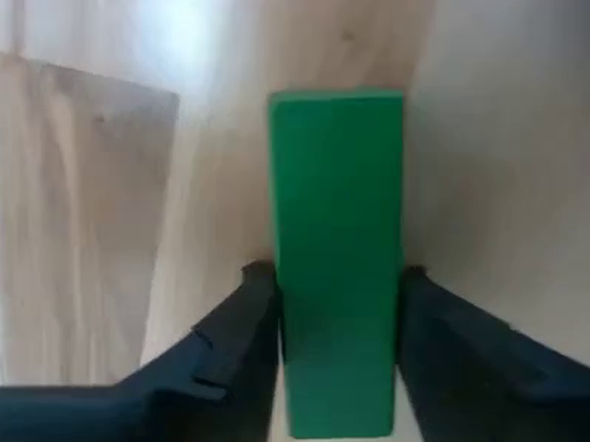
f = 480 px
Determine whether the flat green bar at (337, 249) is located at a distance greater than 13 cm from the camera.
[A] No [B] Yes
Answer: [A] No
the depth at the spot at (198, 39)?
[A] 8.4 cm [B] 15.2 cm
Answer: [A] 8.4 cm
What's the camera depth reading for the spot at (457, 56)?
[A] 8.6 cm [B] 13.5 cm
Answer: [A] 8.6 cm
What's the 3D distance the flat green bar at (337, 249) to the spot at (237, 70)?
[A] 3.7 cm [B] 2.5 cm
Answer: [A] 3.7 cm
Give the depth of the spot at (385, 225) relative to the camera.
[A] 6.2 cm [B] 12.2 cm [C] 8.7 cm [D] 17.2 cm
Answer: [C] 8.7 cm
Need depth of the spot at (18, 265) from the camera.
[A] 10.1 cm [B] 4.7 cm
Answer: [A] 10.1 cm
